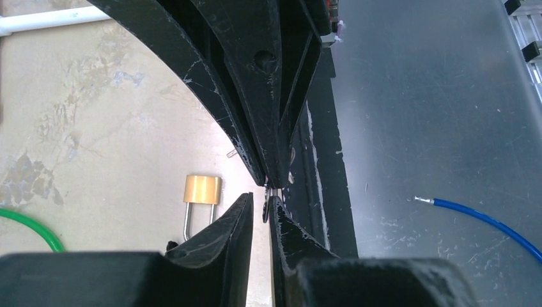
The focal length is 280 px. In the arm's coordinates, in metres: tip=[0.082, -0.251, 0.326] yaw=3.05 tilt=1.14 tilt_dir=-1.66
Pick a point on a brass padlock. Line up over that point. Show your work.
Brass padlock: pixel (202, 187)
Going straight down, the gripper lands at: (270, 226)
Gap right in the picture: about -0.110 m
Gap up in the picture: about 0.061 m
Picture right, in the arm's axes = (cos(yaw), sin(yaw)) = (cos(3.05), sin(3.05)) = (-0.996, 0.091)
Picture up, in the arm's axes = (-sin(yaw), cos(yaw)) = (-0.091, -0.996)
Move = gap right * picture right + gap up * picture up = -0.110 * (-0.996, 0.091) + 0.061 * (-0.091, -0.996) = (0.104, -0.071) m
Target = tip + move = (0.082, -0.251) + (0.104, -0.071) = (0.186, -0.322) m
Distance to move = sqrt(0.104^2 + (-0.071)^2) = 0.126 m
Already lined up (within 0.02 m)? 0.126 >= 0.02, so no
